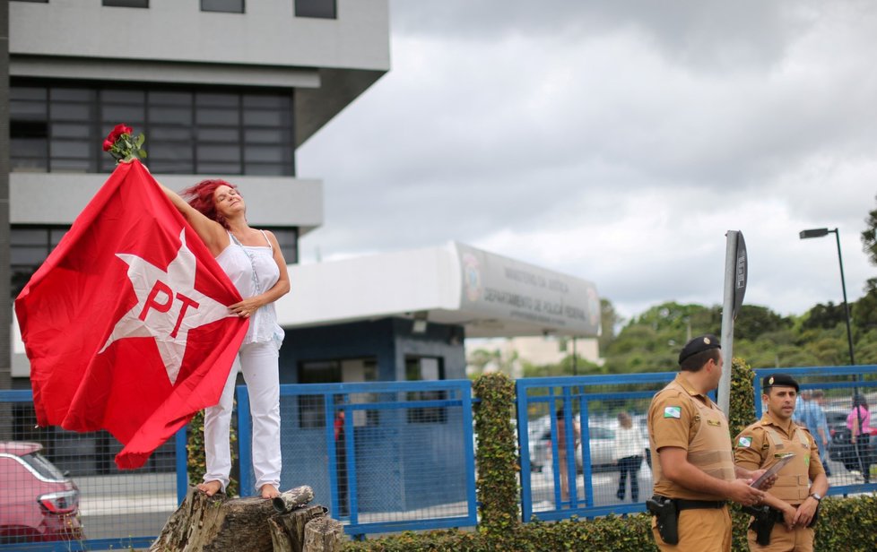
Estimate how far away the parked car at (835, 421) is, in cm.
1166.4
